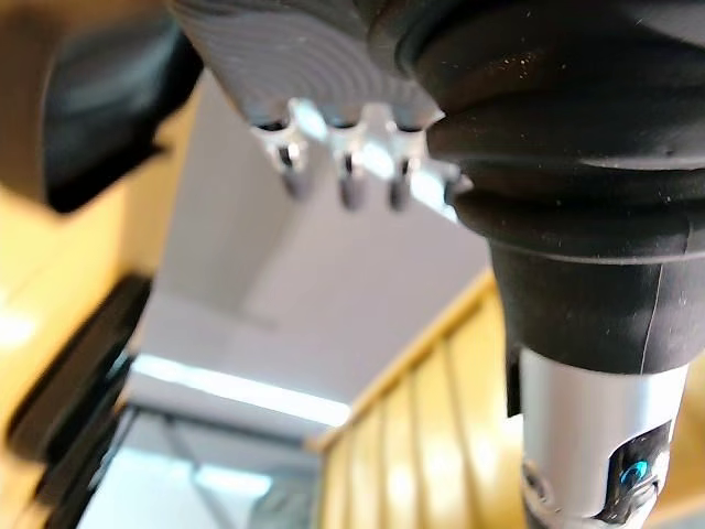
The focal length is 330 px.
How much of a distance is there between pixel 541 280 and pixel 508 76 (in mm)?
37

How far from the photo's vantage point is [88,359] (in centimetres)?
46.9

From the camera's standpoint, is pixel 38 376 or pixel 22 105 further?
pixel 38 376

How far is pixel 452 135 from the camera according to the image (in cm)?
6.4

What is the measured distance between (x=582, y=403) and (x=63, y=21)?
30.0 cm

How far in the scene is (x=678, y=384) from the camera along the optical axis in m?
0.062

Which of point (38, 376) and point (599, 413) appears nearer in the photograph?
point (599, 413)

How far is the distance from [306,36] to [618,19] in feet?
0.202

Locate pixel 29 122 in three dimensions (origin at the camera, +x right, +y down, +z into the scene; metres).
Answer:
(-0.193, -0.087, 0.189)

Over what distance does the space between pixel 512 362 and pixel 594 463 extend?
0.025m

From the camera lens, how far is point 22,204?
272 mm

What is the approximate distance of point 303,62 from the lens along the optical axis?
0.088 metres

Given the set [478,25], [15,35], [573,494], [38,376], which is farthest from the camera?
[38,376]

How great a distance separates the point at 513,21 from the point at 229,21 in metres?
0.059

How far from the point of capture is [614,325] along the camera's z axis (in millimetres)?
61

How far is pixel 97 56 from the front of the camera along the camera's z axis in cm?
24.1

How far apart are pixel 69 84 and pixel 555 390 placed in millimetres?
332

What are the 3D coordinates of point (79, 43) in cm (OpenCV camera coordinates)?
(-18.2, -14.8, 21.1)

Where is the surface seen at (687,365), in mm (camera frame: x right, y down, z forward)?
(61, 17, 62)

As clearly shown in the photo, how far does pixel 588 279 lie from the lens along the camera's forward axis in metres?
0.061

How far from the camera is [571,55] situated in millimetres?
48

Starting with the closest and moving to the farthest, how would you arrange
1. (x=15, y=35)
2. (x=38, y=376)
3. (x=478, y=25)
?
(x=478, y=25) → (x=15, y=35) → (x=38, y=376)

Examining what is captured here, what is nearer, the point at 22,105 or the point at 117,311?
the point at 22,105
